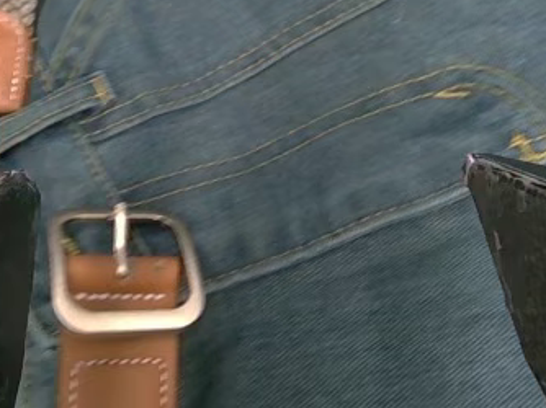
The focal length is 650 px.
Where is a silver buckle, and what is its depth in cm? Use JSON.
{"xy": [77, 320], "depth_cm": 16.8}
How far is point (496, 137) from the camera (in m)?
0.204
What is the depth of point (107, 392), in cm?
17.4
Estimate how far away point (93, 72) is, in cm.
24.0
